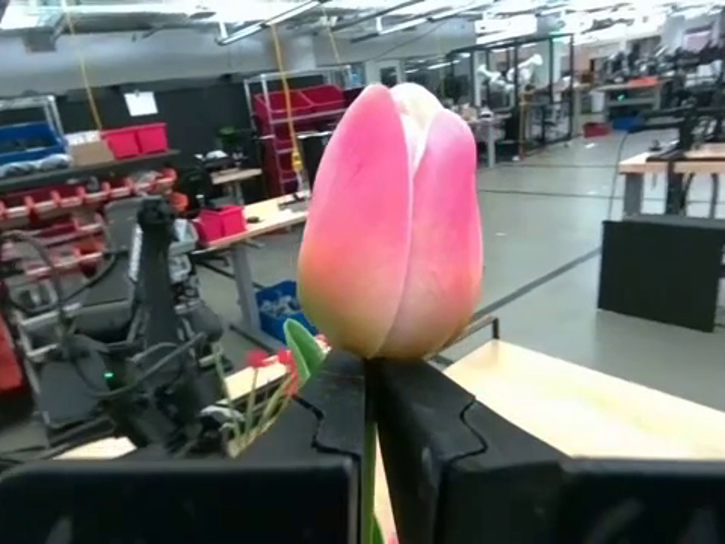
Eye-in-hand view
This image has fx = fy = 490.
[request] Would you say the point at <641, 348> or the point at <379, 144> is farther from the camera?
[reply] point at <641, 348>
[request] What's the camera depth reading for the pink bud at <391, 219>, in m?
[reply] 0.09
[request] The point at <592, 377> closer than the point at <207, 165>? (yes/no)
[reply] Yes
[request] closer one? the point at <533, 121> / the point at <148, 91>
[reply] point at <148, 91>
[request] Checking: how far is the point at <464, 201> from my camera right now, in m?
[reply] 0.09
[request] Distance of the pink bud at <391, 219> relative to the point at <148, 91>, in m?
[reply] 4.99
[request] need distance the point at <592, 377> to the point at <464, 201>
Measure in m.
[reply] 0.56
